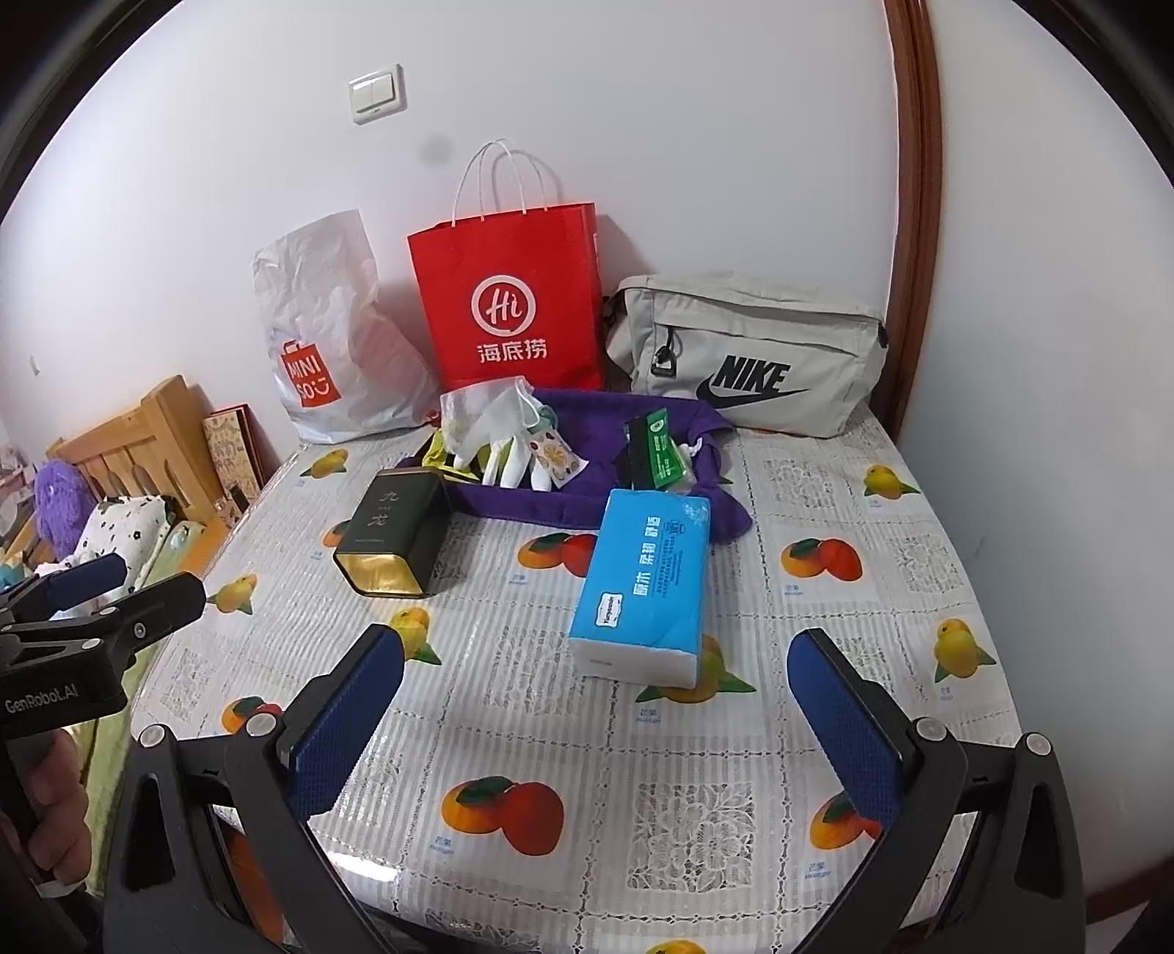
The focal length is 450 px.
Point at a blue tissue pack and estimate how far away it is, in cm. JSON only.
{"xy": [637, 614], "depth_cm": 29.7}
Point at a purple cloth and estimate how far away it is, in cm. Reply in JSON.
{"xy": [593, 419], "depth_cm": 58.6}
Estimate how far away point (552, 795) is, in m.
0.253
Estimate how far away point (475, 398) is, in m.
0.503
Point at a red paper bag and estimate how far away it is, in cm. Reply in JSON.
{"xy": [511, 296], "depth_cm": 52.6}
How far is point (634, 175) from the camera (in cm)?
51.5
